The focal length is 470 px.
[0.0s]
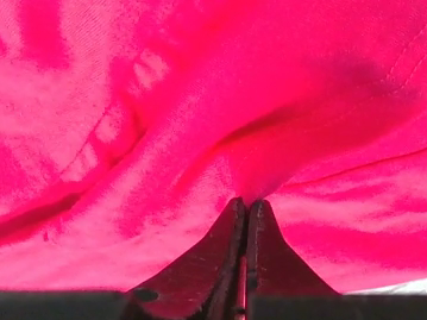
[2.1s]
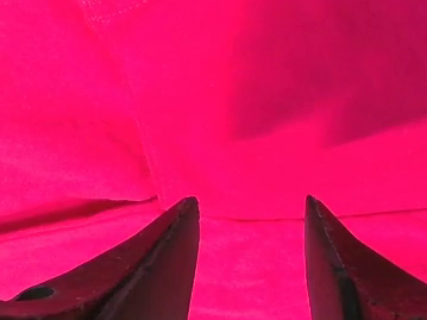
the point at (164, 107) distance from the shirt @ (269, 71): 41 mm
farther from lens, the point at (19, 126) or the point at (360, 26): The point at (19, 126)
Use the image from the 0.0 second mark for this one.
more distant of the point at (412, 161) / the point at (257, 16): The point at (412, 161)
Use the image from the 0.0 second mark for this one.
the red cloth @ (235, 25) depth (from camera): 139 mm
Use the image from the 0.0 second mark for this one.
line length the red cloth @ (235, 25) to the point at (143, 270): 124 mm
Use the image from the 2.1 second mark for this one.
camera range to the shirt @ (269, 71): 159 mm
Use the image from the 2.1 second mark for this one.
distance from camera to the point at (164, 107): 173 mm
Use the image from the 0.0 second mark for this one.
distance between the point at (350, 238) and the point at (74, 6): 136 mm
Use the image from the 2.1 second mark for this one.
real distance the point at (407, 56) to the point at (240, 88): 57 mm
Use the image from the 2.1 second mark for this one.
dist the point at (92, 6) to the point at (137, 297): 103 mm
